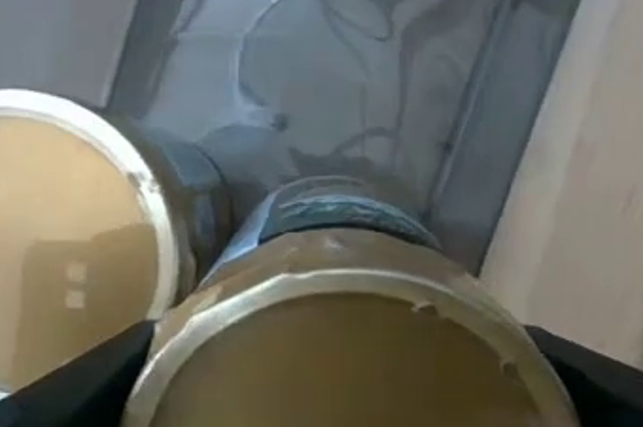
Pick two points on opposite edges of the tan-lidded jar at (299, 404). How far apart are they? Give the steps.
Real size ≈ 5.5 cm
Edge pixels: (129, 404), (570, 404)
Size in pixels = 570 - 129 = 441 px
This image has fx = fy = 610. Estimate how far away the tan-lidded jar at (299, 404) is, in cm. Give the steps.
Distance = focal length × real size / size in pixels = 610 × 5.5 / 441 = 7.6 cm
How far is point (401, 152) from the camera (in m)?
0.205
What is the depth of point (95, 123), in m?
0.096
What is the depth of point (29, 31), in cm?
20.9
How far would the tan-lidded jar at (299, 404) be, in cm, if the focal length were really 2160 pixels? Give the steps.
Distance = focal length × real size / size in pixels = 2160 × 5.5 / 441 = 26.9 cm
